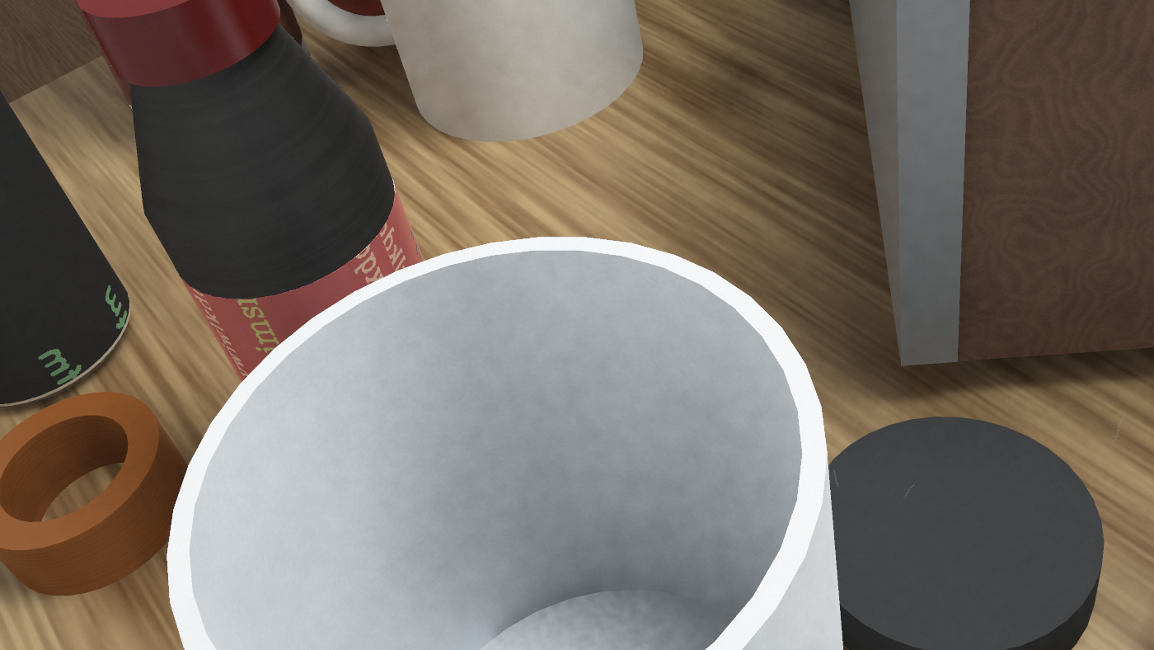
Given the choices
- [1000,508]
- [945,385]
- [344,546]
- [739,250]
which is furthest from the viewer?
[739,250]

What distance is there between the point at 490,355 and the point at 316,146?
49mm

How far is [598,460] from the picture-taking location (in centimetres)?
22.2

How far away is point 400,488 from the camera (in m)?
0.211

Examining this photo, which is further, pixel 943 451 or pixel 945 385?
pixel 945 385

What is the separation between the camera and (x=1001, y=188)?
233 mm

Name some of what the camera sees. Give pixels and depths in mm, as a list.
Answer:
- cap (962, 539): 233 mm

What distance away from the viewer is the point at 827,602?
0.156m

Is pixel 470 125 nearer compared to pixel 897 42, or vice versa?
pixel 897 42

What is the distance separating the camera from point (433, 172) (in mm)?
377

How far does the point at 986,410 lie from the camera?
272 mm

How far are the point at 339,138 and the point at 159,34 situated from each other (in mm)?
37

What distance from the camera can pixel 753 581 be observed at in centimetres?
22.6

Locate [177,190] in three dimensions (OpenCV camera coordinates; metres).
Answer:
(-0.069, -0.023, 0.210)

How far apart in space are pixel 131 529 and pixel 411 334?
4.94 inches

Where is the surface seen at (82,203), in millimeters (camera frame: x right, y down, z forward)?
(-165, -40, 404)

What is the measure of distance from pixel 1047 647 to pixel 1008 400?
0.223 ft

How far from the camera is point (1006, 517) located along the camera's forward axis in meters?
0.235
